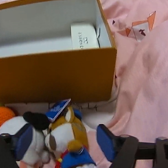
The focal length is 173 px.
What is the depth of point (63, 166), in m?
0.19
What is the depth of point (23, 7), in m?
0.37
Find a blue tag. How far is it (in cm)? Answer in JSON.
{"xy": [59, 112], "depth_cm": 22.5}
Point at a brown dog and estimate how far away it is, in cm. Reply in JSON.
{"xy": [67, 131], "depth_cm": 20.6}
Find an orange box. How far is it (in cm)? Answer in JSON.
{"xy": [31, 74], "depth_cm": 24.7}
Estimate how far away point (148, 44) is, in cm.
24.5
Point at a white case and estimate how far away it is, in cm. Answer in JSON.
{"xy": [83, 39], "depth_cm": 35.8}
